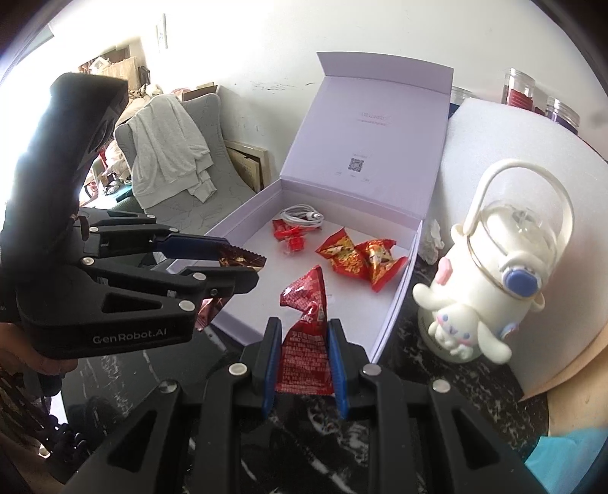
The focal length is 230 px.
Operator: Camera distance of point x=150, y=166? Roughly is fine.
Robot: Close to 66 centimeters.
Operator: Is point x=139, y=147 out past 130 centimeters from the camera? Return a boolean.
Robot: False
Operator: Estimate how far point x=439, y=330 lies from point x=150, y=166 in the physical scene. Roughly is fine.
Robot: Looks like 92 centimeters.
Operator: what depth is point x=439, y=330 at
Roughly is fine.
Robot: Close to 16 centimeters.
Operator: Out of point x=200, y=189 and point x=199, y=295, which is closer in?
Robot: That would be point x=199, y=295.
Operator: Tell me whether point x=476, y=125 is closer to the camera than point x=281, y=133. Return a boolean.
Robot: True
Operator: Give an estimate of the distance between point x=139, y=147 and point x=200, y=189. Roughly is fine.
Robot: Somewhere around 31 centimeters.
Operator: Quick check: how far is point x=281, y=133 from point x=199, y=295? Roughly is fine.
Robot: Best guess: 78 centimeters.
